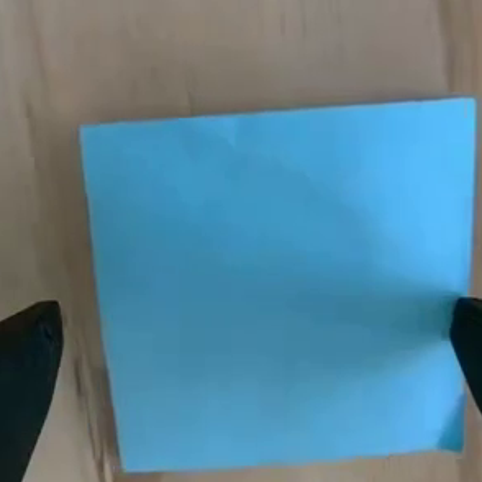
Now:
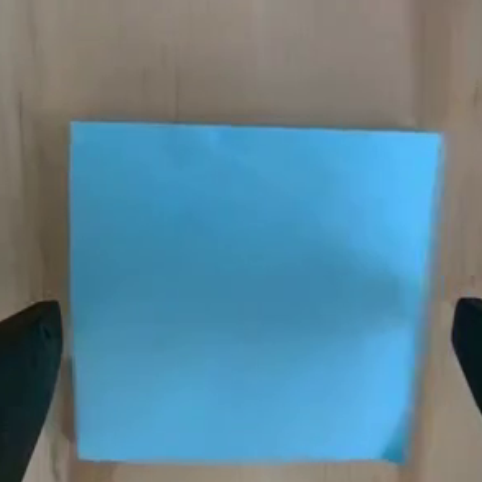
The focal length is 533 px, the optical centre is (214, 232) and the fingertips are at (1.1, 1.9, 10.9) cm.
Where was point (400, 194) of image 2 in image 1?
[440, 167]
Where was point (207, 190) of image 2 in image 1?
[230, 184]
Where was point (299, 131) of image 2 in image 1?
[323, 112]
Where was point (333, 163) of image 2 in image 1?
[358, 142]
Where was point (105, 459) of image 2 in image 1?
[150, 470]
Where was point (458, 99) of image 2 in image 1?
out of view
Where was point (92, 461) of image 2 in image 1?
[137, 472]
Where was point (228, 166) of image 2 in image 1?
[246, 156]
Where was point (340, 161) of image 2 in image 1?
[365, 139]
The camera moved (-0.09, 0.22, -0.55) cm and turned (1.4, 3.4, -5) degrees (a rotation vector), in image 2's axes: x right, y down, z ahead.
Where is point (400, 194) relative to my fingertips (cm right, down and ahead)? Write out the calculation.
In image 1: (440, 167)
Lens distortion: small
Without the rotation = (440, 167) rotated by (-1.4, -3.4, 5) degrees = (407, 200)
Shift in x = 407 - 400 = 7 px, too small to triangulate
Depth by eye ≈ 10.9 cm
Right of the camera = (x - centre x) * depth / focal length = (400 - 214) * 10.9 / 533 = 3.8 cm
Down from the camera = (y - centre y) * depth / focal length = (194 - 232) * 10.9 / 533 = -0.8 cm
Offset = (right, down, depth) - fingertips = (3.8, -0.8, 10.9) - (1.1, 1.9, 10.9) = (2.7, -2.7, 0.0) cm
Between the fingers? no
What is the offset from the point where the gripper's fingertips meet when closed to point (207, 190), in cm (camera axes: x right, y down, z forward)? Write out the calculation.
In image 1: (230, 184)
Lens distortion: small
Without the rotation = (230, 184) rotated by (-1.4, -3.4, 5) degrees = (202, 197)
Shift in y = 197 - 190 = 7 px, too small to triangulate
Depth by eye ≈ 10.7 cm
Right of the camera = (x - centre x) * depth / focal length = (207 - 214) * 10.7 / 533 = -0.1 cm
Down from the camera = (y - centre y) * depth / focal length = (190 - 232) * 10.7 / 533 = -0.8 cm
Offset = (right, down, depth) - fingertips = (-0.1, -0.8, 10.7) - (1.1, 1.9, 10.9) = (-1.2, -2.7, -0.2) cm
Between the fingers? no
